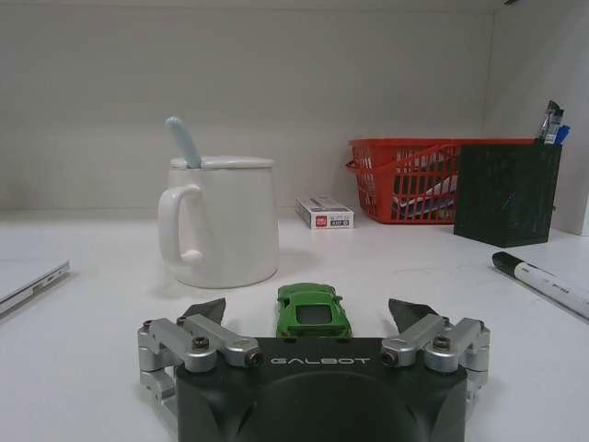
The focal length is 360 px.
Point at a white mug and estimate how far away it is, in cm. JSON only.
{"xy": [217, 209], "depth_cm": 25.9}
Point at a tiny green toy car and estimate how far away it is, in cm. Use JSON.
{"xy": [311, 312], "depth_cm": 19.7}
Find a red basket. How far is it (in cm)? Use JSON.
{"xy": [406, 175], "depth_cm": 46.8}
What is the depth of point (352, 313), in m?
0.23
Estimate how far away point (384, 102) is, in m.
0.61
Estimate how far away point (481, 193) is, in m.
0.40
